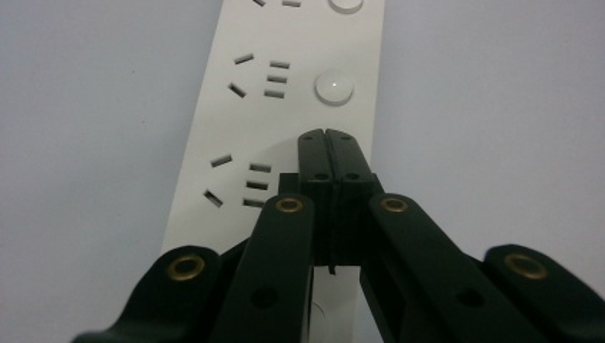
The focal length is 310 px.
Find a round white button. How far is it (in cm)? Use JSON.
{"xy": [333, 87], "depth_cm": 11.9}
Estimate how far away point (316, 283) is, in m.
0.089
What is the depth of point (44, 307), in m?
0.127
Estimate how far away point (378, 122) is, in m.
0.152
